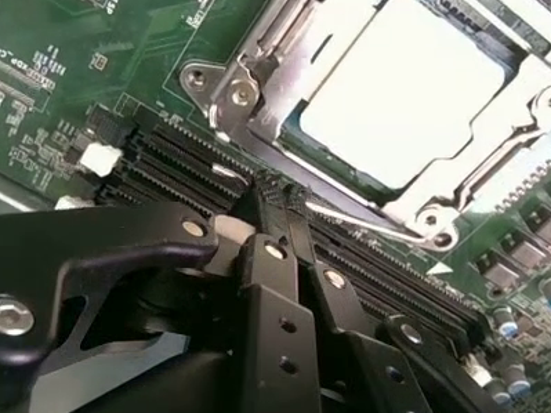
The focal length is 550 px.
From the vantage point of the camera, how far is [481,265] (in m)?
0.19

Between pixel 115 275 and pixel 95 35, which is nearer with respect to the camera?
pixel 115 275

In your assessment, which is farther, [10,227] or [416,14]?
[416,14]

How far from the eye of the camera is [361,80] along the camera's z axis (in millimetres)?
148

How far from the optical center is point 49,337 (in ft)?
0.22

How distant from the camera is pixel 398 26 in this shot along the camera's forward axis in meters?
0.14

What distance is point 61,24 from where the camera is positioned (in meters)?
0.15

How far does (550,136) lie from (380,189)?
0.05 m

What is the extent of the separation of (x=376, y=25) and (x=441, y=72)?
0.02 meters

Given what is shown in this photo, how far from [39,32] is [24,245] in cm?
9.1

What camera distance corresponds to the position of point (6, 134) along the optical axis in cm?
16.4

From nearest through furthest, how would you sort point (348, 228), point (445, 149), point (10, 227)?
point (10, 227), point (445, 149), point (348, 228)

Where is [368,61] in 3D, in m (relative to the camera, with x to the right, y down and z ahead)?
(0.023, -0.037, 0.145)

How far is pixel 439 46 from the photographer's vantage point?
0.14m

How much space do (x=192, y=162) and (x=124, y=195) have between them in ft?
0.08

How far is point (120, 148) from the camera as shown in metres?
0.15

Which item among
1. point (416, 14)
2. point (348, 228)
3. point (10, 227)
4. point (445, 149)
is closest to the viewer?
point (10, 227)

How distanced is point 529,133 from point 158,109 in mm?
105

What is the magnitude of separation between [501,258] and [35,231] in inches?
5.90

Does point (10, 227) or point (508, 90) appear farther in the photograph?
point (508, 90)

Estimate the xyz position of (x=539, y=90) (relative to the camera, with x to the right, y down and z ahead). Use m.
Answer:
(0.069, -0.030, 0.152)

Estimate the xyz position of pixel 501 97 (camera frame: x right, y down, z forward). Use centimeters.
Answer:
(5.9, -2.9, 15.1)

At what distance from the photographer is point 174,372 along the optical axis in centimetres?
7.8
